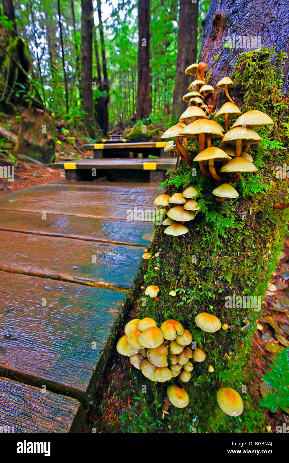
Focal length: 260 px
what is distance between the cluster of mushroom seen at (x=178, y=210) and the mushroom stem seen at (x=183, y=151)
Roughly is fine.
3 inches

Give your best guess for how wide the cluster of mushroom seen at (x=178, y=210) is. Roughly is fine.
2 inches

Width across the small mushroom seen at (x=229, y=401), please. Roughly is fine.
1 inch

